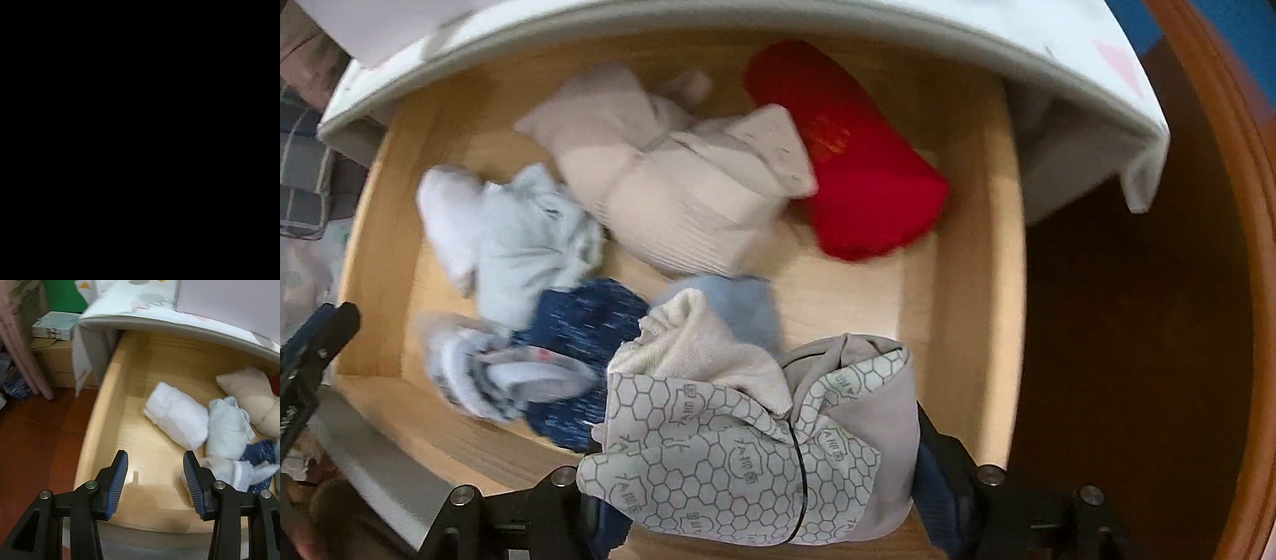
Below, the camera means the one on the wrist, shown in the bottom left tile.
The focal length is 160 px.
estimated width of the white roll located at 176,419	5.9 centimeters
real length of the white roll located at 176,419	9.1 centimeters
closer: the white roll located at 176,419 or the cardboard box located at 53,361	the white roll
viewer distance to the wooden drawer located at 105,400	16.6 centimeters
